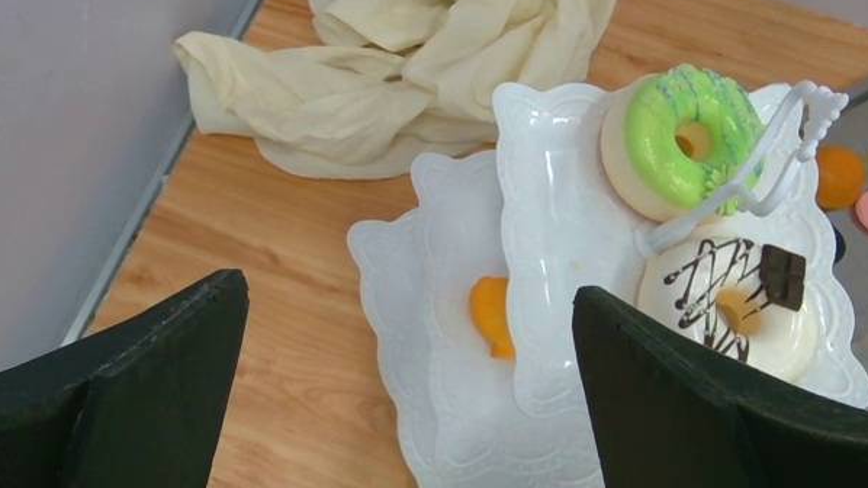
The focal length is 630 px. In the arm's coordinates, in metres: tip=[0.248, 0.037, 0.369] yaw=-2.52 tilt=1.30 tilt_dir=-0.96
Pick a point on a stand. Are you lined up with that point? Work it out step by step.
Stand: at (468, 442)
Where the gripper would land if it went straight down: (381, 435)
Error right in the image ~ 0.047 m
Error up in the image ~ -0.014 m
Image right, in the arm's axes = (cos(yaw), sin(yaw)) = (cos(-2.52), sin(-2.52)) = (-0.813, -0.582)
Image up, in the arm's axes = (-sin(yaw), cos(yaw)) = (0.582, -0.813)
Move = error right * image right + error up * image up = 0.047 * (-0.813, -0.582) + (-0.014) * (0.582, -0.813) = (-0.046, -0.016) m
New position = tip + move = (0.248, 0.037) + (-0.046, -0.016) = (0.202, 0.021) m
Distance to move = sqrt((-0.046)**2 + (-0.016)**2) = 0.049 m
Lined up (within 0.02 m)? 0.049 >= 0.02, so no
